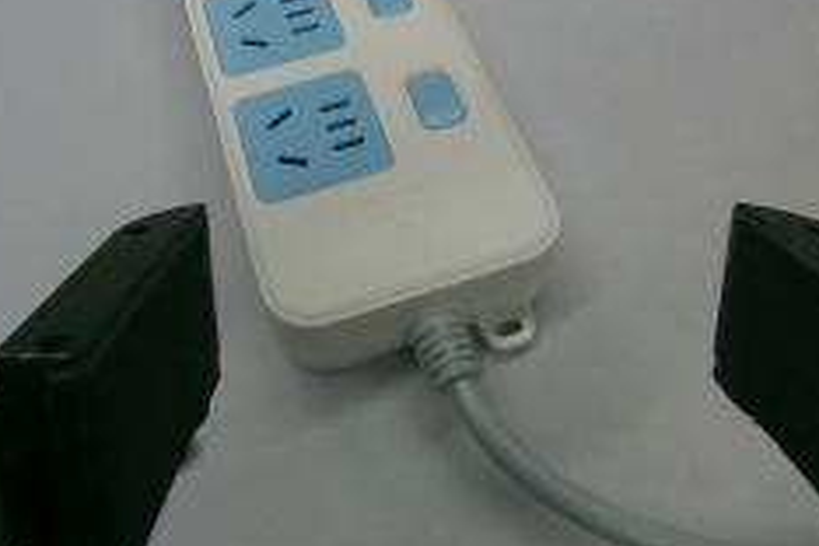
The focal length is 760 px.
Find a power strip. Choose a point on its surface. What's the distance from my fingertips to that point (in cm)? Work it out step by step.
Where the fingertips would meet: at (474, 250), depth ≈ 11.4 cm
Power strip: at (390, 190), depth ≈ 17.9 cm
Ahead = object depth - fingertip depth = 17.9 - 11.4 = 6.5 cm
Right of the fingertips ≈ -1.4 cm
Down from the fingertips ≈ -1.0 cm
Straight-line distance = sqrt(ahead^2 + right^2 + down^2) = sqrt(6.5^2 + (-1.4)^2 + (-1.0)^2) = 6.7 cm
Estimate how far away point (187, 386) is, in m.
0.089
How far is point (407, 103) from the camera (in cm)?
19.4
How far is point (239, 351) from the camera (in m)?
0.189
